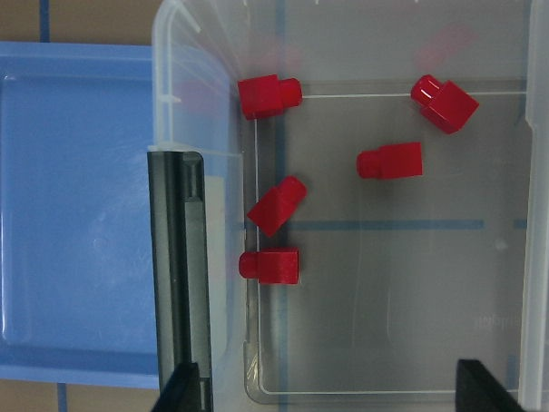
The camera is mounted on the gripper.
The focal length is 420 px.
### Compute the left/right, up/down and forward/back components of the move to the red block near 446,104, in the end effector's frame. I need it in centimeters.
right 12.6, up 13.6 and forward 24.0

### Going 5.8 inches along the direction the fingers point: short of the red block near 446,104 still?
Yes.

